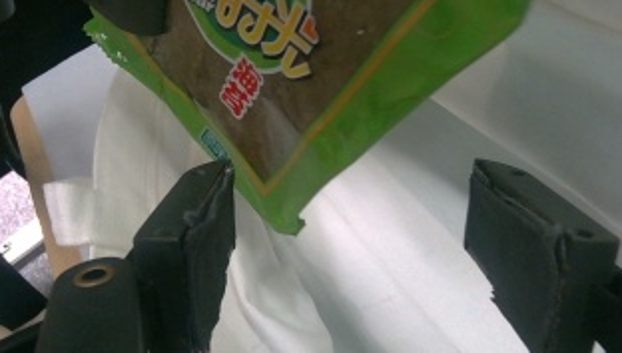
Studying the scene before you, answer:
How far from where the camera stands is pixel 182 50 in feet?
0.425

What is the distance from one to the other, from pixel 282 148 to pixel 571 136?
136 mm

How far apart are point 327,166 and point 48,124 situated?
359 mm

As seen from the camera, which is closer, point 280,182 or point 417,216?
point 280,182

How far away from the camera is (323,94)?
0.321 ft

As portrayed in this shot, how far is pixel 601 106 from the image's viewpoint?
0.564ft

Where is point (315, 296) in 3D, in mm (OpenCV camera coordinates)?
(3, 60, 218)

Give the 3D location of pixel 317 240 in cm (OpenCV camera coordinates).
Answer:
(0.4, 3.4, 23.5)

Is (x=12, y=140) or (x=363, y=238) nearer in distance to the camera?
(x=363, y=238)

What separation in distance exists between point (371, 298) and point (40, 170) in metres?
0.305

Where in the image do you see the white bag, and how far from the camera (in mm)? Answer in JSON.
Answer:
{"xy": [449, 228], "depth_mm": 218}

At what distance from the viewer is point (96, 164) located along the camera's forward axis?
0.181m

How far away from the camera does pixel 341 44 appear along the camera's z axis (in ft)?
0.288

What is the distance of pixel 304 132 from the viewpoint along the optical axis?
0.109 meters

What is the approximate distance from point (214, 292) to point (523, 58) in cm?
17.1

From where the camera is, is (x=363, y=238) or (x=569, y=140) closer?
(x=569, y=140)

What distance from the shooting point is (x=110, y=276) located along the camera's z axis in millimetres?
67

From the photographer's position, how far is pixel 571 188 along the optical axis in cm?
18.6
